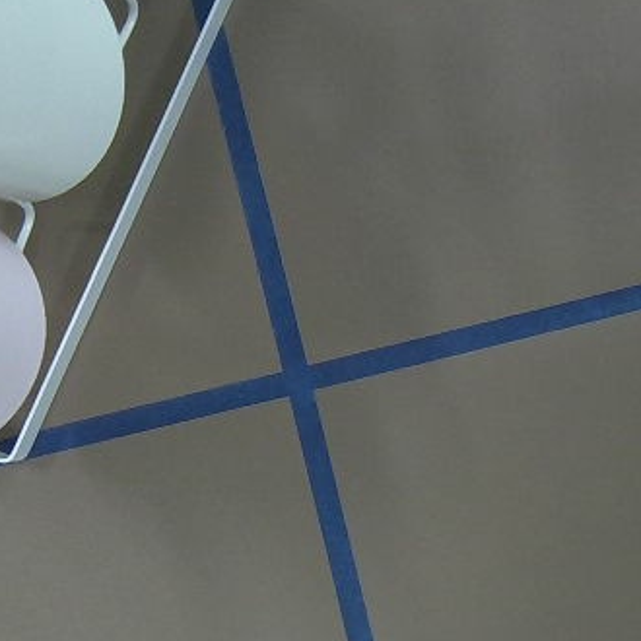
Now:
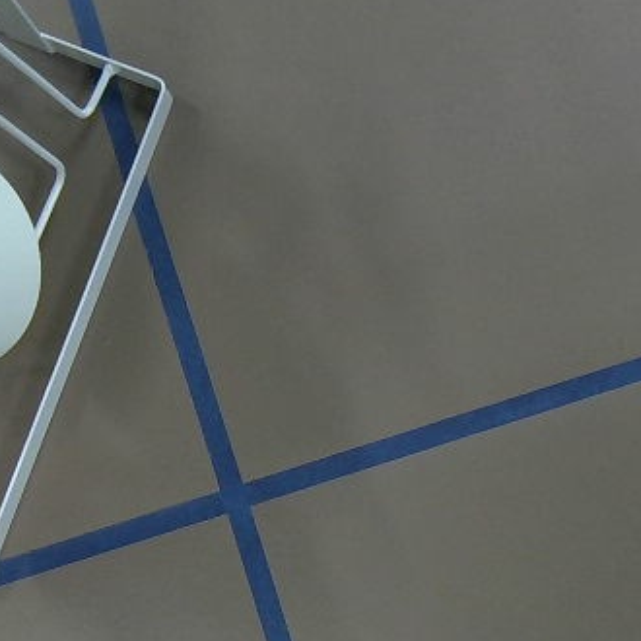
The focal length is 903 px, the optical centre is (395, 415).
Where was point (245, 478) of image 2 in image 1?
[310, 360]
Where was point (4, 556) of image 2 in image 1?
[48, 425]
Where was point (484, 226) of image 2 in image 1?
[584, 107]
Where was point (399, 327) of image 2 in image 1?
[485, 209]
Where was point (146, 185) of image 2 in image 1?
[223, 35]
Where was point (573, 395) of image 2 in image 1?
out of view
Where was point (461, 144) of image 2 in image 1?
[565, 16]
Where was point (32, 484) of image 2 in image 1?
[81, 349]
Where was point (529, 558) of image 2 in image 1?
[606, 465]
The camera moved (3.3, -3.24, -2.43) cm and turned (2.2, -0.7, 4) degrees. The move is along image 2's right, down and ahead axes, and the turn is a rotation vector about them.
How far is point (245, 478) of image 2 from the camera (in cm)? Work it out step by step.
Match in image 1: (310, 360)
Lens distortion: small
Corrected for the turn = (310, 360) rotated by (-2.2, 0.7, -4) degrees = (319, 400)
Shift in y = 400 - 478 = -78 px
Pixels from centre = 400 - 415 = -15 px
Depth = (focal length * move down - pixels from centre * move ahead) / shift = (903 * (-3.24) - (-15) * (-2.43)) / (-78) = (-2925.72 - 36.45) / (-78) = -2962.17 / (-78) = 38.0 cm
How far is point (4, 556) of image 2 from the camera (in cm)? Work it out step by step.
Match in image 1: (48, 425)
Lens distortion: small
Corrected for the turn = (48, 425) rotated by (-2.2, 0.7, -4) degrees = (63, 483)
Shift in y = 483 - 556 = -73 px
Pixels from centre = 483 - 415 = 68 px
Depth = (focal length * move down - pixels from centre * move ahead) / shift = (903 * (-3.24) - 68 * (-2.43)) / (-73) = (-2925.72 - (-165.24)) / (-73) = -2760.48 / (-73) = 37.8 cm
